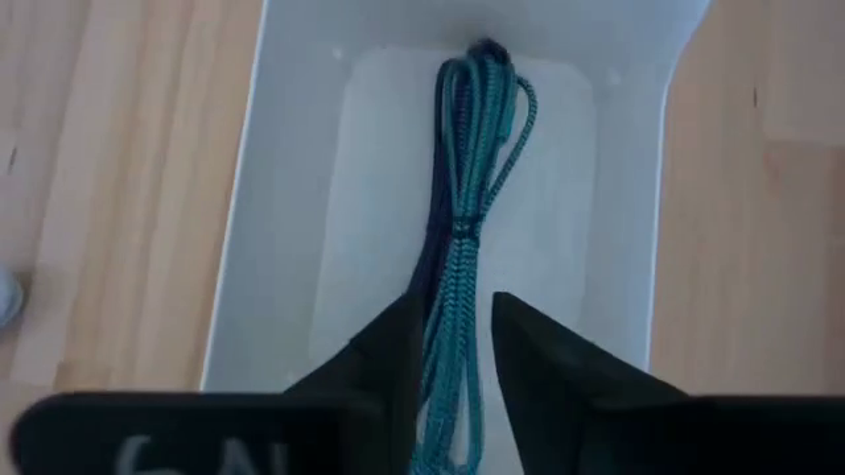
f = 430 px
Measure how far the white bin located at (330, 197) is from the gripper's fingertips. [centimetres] 11.5 cm
